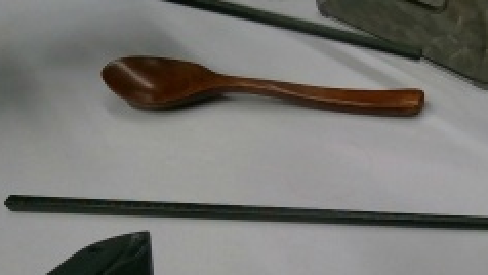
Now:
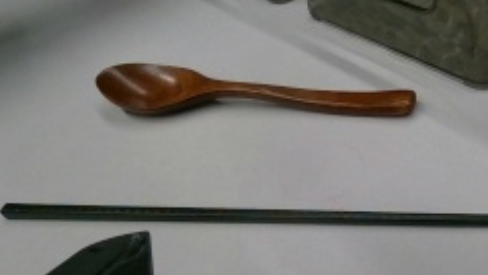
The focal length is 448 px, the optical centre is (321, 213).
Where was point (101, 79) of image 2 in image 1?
[107, 71]
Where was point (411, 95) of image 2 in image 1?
[419, 95]
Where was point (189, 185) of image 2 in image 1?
[194, 181]
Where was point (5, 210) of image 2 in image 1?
[9, 202]
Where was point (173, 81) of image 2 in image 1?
[179, 74]
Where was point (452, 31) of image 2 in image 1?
[461, 31]
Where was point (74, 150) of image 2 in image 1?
[79, 143]
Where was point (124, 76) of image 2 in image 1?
[130, 69]
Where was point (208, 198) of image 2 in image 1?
[213, 194]
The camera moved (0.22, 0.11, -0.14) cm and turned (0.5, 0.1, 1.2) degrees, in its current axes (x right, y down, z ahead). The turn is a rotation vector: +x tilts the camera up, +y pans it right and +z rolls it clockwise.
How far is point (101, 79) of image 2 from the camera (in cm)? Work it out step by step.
Same point in image 1: (107, 71)
Lens distortion: small
Corrected for the turn = (107, 71) rotated by (-0.5, -0.1, -1.2) degrees = (104, 80)
Disparity in x = 104 − 101 = 3 px, too small to triangulate
Depth by eye ≈ 25.2 cm
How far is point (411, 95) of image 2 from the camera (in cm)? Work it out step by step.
Same point in image 1: (419, 95)
Lens distortion: small
Corrected for the turn = (419, 95) rotated by (-0.5, -0.1, -1.2) degrees = (416, 97)
Disparity in x = 416 − 411 = 5 px, too small to triangulate
Depth by eye ≈ 21.6 cm
